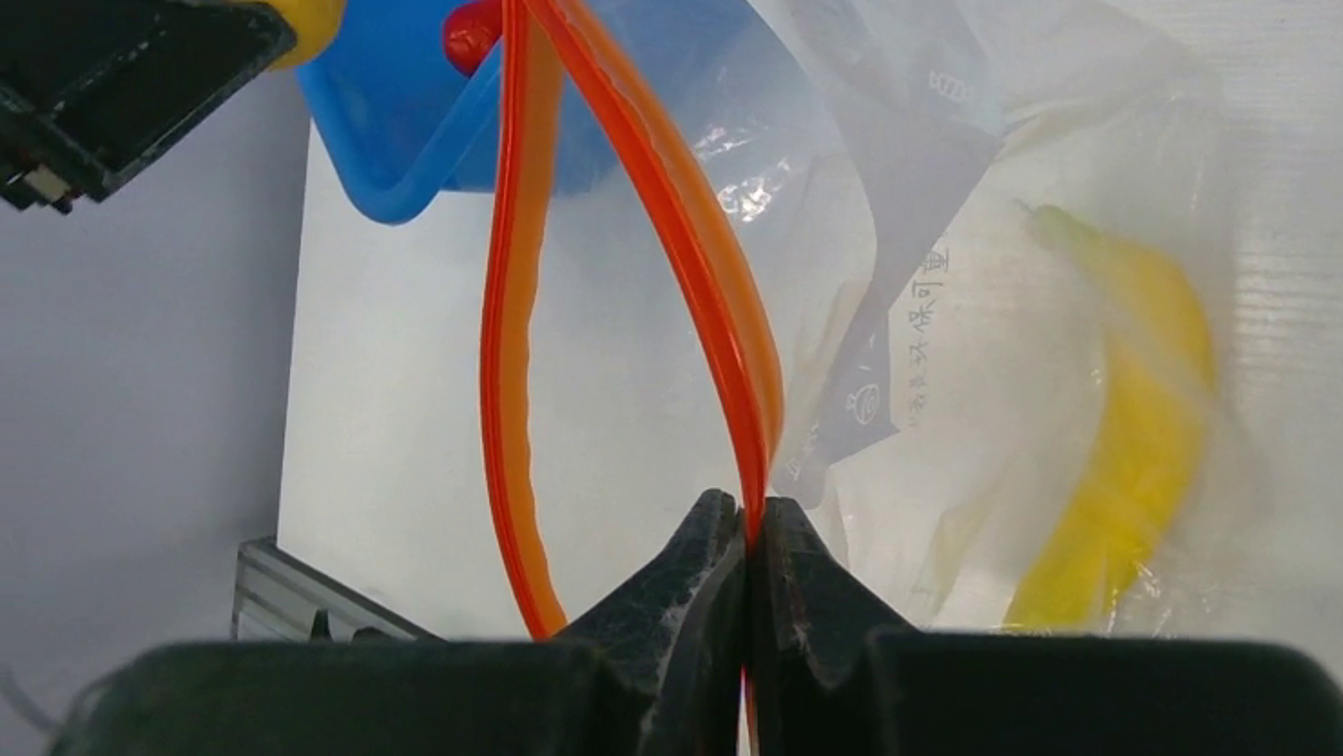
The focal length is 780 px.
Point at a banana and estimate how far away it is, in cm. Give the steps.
Location: (1160, 359)
Edge pixels: (1101, 614), (1129, 242)
Apparent span = sqrt((1129 - 1101)**2 + (614 - 242)**2) = 373 px
Real span ~ 15.1 cm
Depth = focal length * real span / apparent span = 780 * 15.1 / 373 = 31.6 cm
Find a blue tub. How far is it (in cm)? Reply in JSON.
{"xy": [403, 113], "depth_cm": 42.2}
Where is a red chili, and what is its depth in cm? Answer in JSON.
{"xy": [472, 24], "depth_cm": 43.1}
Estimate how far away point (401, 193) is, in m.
0.35
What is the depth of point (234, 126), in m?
0.60
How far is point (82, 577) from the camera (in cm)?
59.5
